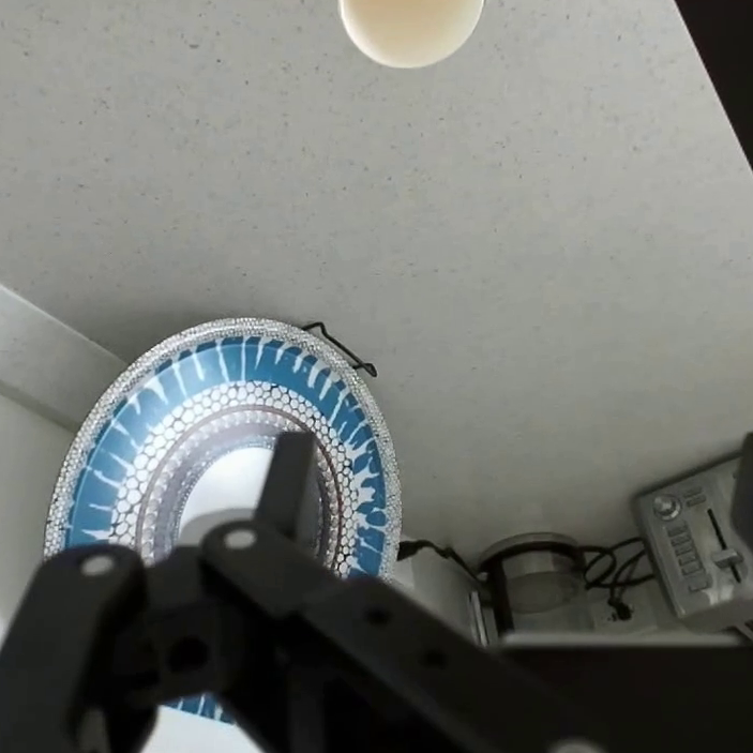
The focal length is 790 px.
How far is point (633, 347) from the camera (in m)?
0.890
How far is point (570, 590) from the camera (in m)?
1.197
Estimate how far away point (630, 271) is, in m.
0.800
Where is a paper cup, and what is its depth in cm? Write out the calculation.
Location: (409, 24)
Endpoints: (345, 26), (475, 26)
Size in pixels = 475 − 345 = 130 px
Actual size ≈ 8.0 cm
Distance from the camera = focal length × actual size / size in pixels = 790 × 8.0 / 130 = 48.6 cm
